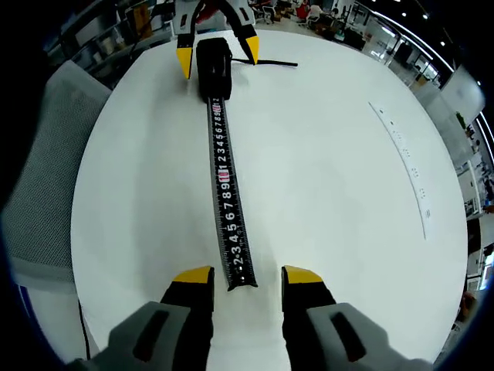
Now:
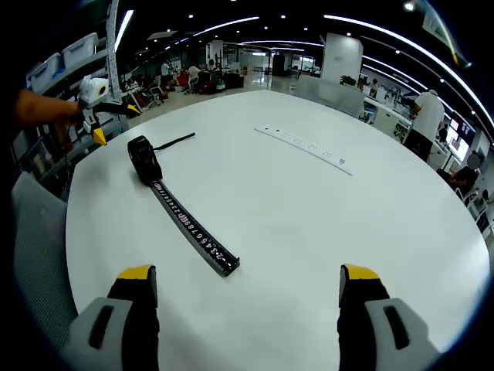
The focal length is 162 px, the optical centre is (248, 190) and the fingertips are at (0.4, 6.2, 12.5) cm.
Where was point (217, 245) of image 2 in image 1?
[244, 244]
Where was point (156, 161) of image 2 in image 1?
[229, 74]
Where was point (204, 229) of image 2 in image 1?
[241, 208]
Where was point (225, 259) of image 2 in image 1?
[242, 269]
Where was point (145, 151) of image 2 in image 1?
[218, 57]
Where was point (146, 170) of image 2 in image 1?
[209, 81]
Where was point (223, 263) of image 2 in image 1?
[236, 275]
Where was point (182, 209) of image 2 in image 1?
[230, 159]
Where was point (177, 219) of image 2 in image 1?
[215, 173]
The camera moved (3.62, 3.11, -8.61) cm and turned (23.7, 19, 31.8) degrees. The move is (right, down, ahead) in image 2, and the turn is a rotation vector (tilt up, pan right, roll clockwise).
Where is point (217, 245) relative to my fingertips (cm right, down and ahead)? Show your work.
Same point in image 1: (244, 244)
Lens distortion: small
Without the rotation = (244, 244) rotated by (-23.7, -19, -31.8) degrees = (243, 345)
Parallax in y = 345 - 245 = 100 px
Pixels from centre = 345 - 190 = 155 px
Depth = (focal length · move down - pixels from centre · move ahead) / parallax = (162 · 3.11 - 155 · (-8.61)) / 100 = (503.82 - (-1334.55)) / 100 = 1838.37 / 100 = 18.4 cm
Right of the camera ≈ -3.7 cm
Down from the camera ≈ 6.5 cm
From the fingertips = (right, down, depth) - fingertips = (-3.7, 6.5, 18.4) - (0.4, 6.2, 12.5) = (-4.1, 0.3, 5.9) cm
Would the fingertips close on that exact spot? no
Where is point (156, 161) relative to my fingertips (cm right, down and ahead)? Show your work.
Same point in image 1: (229, 74)
Lens distortion: too large to triangulate
Estimated depth ≈ 27.1 cm
Right of the camera ≈ -17.6 cm
Down from the camera ≈ -5.6 cm
From the fingertips = (right, down, depth) - fingertips = (-17.6, -5.6, 27.1) - (0.4, 6.2, 12.5) = (-18.0, -11.8, 14.6) cm
Would the fingertips close on that exact spot? no
